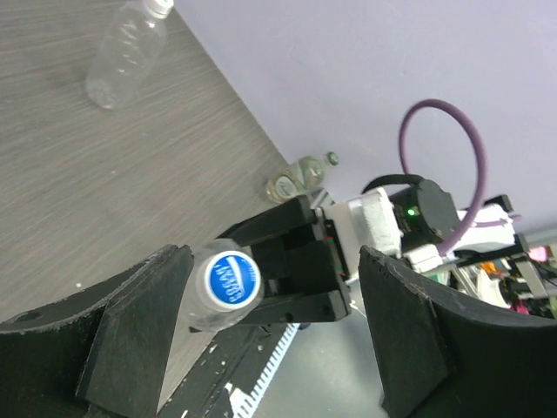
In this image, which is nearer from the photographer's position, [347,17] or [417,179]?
[417,179]

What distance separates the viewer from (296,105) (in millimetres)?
777

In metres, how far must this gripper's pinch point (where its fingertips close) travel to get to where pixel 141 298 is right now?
0.06

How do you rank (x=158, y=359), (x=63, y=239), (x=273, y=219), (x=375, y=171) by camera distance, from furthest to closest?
(x=375, y=171) > (x=63, y=239) > (x=273, y=219) > (x=158, y=359)

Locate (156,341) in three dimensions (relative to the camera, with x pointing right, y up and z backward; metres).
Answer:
(-0.040, -0.043, -0.112)

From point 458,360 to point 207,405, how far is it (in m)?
0.50

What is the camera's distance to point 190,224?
1.875ft

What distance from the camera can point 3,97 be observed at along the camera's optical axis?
44.2cm

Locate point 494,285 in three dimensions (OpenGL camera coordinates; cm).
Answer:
(84.2, -29.0, -132.2)

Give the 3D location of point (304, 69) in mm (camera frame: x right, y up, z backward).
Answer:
(53, 302, -726)

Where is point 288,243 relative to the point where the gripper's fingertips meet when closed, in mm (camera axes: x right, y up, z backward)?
(11, -10, -144)

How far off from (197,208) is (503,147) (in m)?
0.59

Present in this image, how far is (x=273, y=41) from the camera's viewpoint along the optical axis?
71.9 cm

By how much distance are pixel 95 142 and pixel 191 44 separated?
13.80 inches

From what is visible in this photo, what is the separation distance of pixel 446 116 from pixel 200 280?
65.5 cm

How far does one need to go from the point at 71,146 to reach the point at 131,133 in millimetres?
97

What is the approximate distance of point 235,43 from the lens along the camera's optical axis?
75.7 centimetres

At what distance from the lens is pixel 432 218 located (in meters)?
0.28

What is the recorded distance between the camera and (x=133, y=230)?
19.70 inches

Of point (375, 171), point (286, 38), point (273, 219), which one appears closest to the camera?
point (273, 219)

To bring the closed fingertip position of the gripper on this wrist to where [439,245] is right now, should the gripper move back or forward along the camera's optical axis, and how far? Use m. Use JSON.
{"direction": "forward", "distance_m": 0.080}

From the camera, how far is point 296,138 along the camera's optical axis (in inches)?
32.34

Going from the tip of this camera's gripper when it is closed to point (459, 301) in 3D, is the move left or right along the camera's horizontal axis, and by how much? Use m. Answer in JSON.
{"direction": "right", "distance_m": 0.048}

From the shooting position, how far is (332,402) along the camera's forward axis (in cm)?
64.5

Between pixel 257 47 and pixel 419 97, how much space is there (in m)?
0.36

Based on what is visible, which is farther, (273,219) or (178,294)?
(273,219)

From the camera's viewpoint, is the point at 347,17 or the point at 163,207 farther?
the point at 347,17
